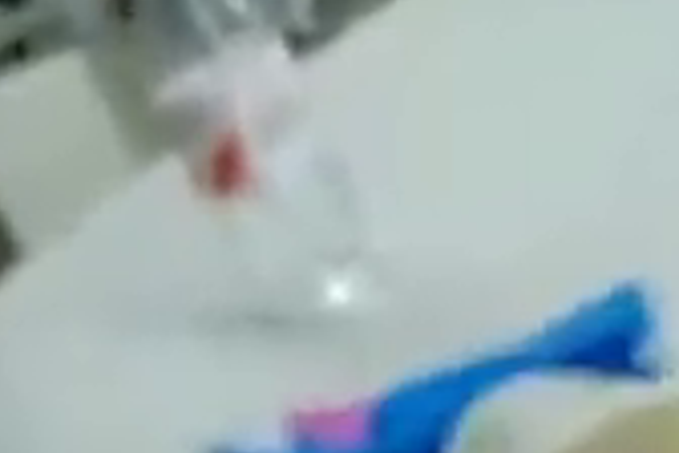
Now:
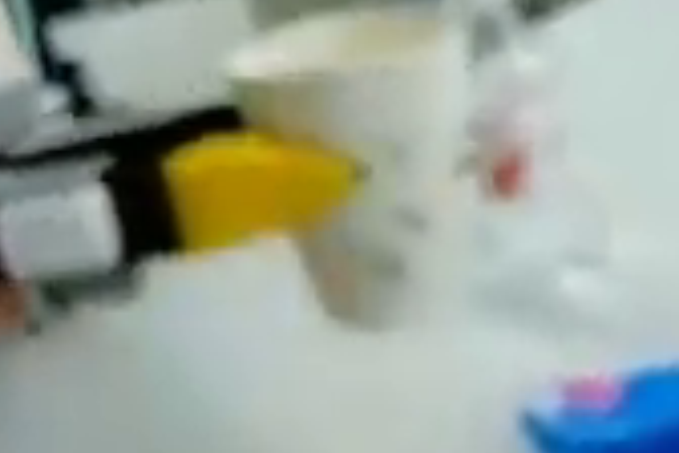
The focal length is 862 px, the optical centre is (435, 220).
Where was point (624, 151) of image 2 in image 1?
[416, 138]
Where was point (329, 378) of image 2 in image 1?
[74, 434]
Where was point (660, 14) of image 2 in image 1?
out of view
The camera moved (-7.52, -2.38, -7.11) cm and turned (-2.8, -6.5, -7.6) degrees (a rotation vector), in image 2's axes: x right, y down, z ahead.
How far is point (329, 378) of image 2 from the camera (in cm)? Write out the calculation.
Match in image 1: (74, 434)
Lens distortion: too large to triangulate
Depth ≈ 44.7 cm
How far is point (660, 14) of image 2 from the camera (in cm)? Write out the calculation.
Match in image 1: out of view, so can't triangulate
Depth ≈ 84.0 cm
